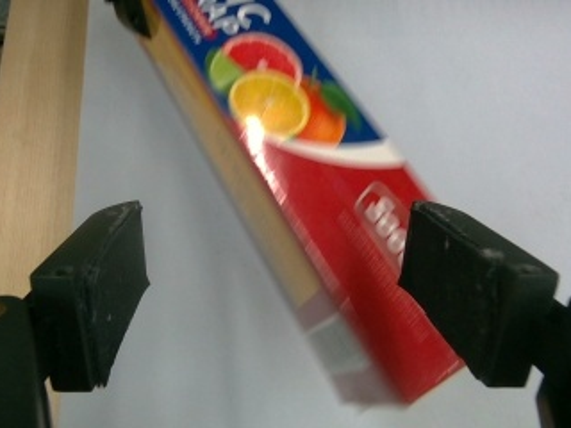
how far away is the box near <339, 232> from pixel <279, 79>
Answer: 0.066 metres
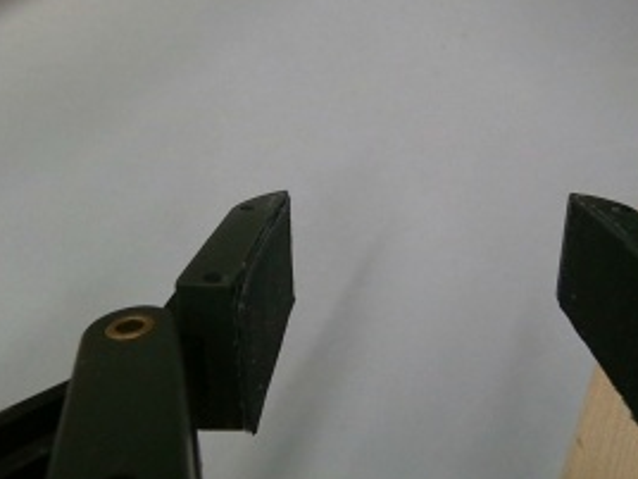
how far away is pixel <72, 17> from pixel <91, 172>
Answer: 0.066 metres
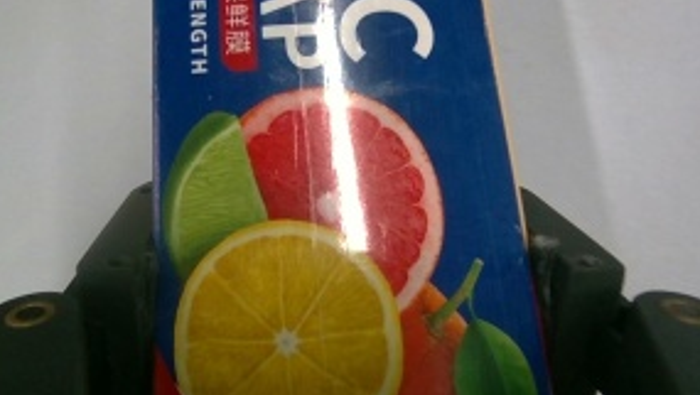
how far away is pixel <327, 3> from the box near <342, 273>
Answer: 0.041 metres
